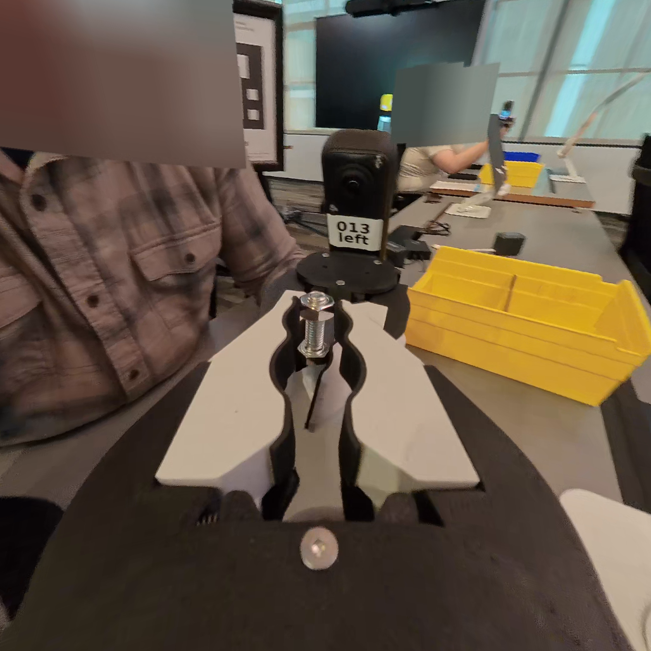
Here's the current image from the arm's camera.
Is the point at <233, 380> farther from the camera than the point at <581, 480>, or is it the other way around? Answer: The point at <581, 480>
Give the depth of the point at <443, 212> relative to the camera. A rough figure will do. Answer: About 56 inches
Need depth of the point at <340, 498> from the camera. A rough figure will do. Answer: About 12 inches
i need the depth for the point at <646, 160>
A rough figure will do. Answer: About 41 inches
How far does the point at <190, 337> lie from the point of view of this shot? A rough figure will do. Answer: About 18 inches
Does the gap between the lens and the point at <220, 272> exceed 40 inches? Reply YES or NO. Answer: YES
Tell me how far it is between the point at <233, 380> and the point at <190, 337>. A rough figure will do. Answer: About 16 inches
